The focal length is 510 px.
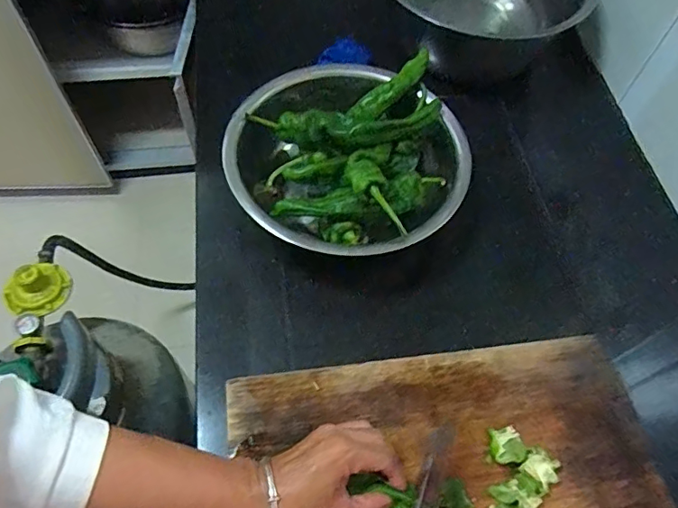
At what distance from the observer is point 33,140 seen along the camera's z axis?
1.35 m

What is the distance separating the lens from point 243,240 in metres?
0.57

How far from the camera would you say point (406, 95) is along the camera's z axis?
1.976 ft

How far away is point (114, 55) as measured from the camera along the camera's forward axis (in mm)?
1217

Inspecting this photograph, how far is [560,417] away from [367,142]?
345 mm

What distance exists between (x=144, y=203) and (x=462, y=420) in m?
1.29

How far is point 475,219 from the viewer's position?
0.73 m

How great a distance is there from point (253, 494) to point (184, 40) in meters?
0.68

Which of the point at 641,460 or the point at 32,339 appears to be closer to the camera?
the point at 641,460

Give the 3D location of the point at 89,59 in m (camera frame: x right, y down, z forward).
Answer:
(-0.591, -0.461, 1.209)

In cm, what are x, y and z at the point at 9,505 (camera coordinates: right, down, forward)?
(-20.2, 15.5, 31.3)

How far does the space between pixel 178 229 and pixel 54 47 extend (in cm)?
58.6

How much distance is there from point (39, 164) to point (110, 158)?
18.1 centimetres

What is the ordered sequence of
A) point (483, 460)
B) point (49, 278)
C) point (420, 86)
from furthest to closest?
point (49, 278) > point (420, 86) > point (483, 460)

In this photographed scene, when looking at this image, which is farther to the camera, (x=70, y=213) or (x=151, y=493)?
(x=70, y=213)

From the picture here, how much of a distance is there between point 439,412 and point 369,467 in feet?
0.37

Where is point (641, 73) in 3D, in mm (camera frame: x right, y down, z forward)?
(393, -235, 663)

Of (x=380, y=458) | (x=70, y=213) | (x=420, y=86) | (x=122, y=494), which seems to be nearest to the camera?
(x=122, y=494)

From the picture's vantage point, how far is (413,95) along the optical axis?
607mm

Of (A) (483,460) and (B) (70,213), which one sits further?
(B) (70,213)

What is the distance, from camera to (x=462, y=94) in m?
0.71

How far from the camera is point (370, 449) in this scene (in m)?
0.39

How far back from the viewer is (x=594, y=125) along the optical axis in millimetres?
704
